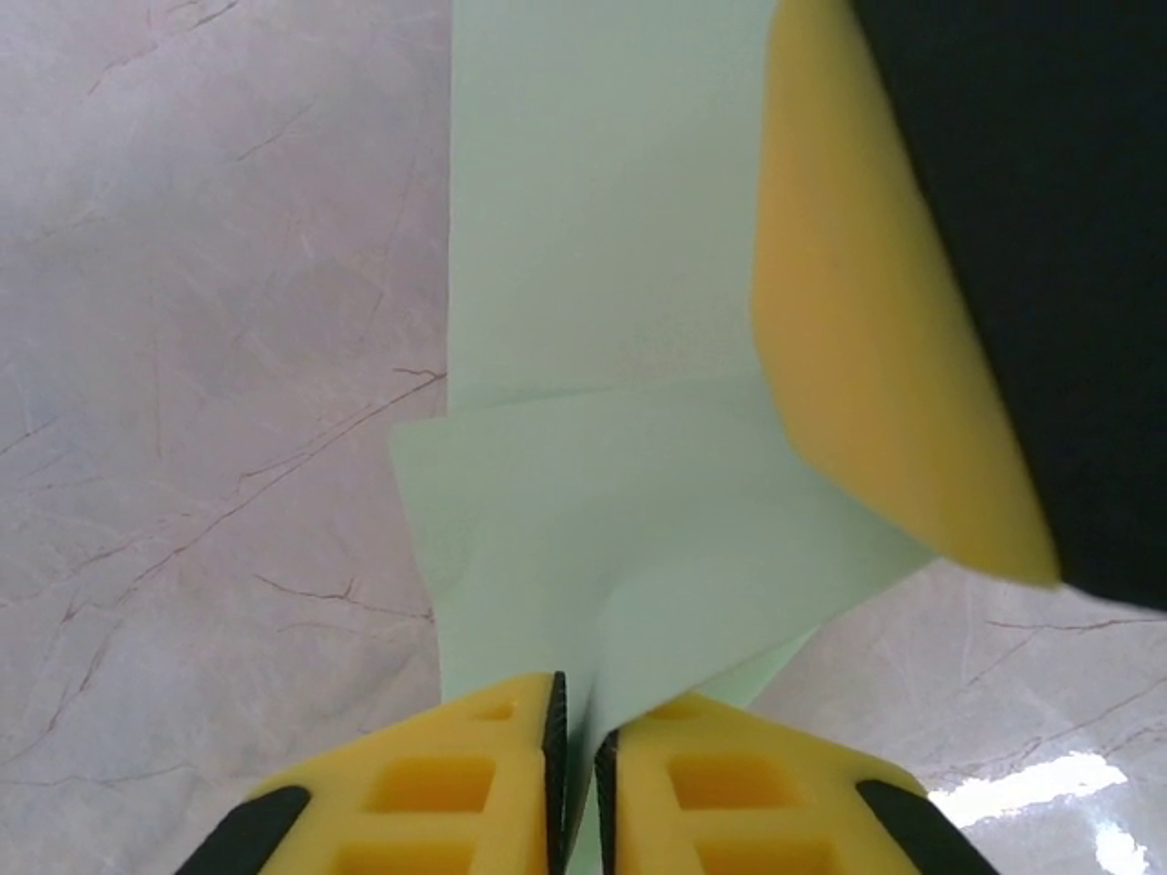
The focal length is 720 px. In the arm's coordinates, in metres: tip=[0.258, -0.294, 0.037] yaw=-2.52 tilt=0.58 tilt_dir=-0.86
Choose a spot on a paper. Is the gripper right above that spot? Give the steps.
Paper: pixel (629, 538)
Going straight down, the gripper lands at: (586, 677)
Offset right in the image: about 0.007 m
Offset up in the image: about 0.022 m
Image right, in the arm's axes = (cos(yaw), sin(yaw)) = (cos(-2.52), sin(-2.52)) = (-0.813, -0.582)
Image up, in the arm's axes = (-sin(yaw), cos(yaw)) = (0.582, -0.813)
Move = offset right * image right + offset up * image up = 0.007 * (-0.813, -0.582) + 0.022 * (0.582, -0.813) = (0.007, -0.022) m
New position = tip + move = (0.258, -0.294) + (0.007, -0.022) = (0.265, -0.316) m
Distance to move = sqrt(0.007^2 + (-0.022)^2) = 0.023 m
Lined up (within 0.02 m)? 0.023 >= 0.02, so no
